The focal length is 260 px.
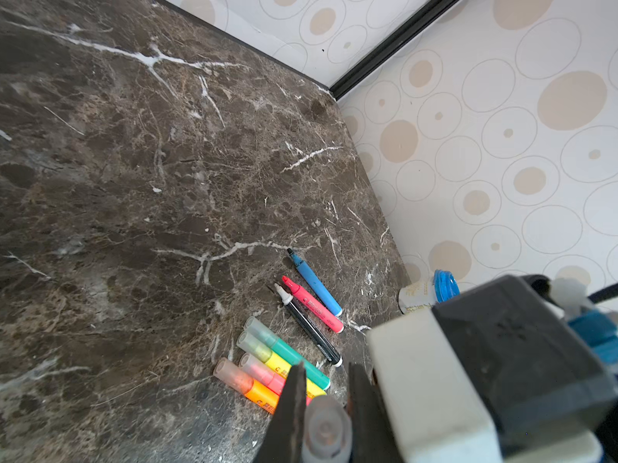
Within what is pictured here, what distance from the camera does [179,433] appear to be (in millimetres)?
205

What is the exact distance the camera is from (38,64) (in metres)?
0.222

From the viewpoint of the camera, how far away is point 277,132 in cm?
44.5

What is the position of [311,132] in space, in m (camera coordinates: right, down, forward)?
(0.008, -0.192, 0.535)

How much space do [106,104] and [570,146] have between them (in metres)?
0.777

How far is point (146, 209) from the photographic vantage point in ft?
0.803

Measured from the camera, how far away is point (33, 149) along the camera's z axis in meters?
0.201

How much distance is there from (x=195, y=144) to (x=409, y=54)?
613 mm

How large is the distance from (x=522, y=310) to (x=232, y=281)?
262mm

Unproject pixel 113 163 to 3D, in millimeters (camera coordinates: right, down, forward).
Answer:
(-169, -56, 238)

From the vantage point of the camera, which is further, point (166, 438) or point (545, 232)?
point (545, 232)

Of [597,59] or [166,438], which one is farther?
[597,59]

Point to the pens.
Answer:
[291, 354]

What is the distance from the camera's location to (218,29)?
442 mm

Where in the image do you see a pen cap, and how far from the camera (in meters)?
(325, 431), 0.065 meters

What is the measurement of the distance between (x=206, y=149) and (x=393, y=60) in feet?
1.955

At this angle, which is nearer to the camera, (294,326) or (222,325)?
(222,325)

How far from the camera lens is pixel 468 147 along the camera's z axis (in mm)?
609

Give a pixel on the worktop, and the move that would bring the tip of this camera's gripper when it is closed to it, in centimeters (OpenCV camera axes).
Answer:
(118,200), offset (-16.7, -7.5, 13.5)

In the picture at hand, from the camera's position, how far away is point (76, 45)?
0.250 meters
